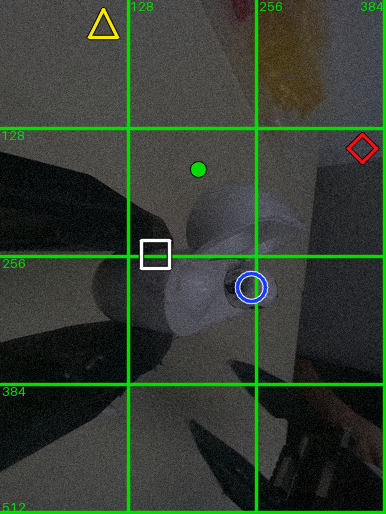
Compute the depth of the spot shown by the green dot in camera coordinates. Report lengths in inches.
13.3

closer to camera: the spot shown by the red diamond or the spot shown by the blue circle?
spot shown by the blue circle

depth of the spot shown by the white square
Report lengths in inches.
3.0

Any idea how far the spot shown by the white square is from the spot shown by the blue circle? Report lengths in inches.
1.1

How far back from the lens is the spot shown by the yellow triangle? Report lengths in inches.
9.2

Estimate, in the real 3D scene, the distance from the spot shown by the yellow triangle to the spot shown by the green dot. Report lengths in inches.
5.9

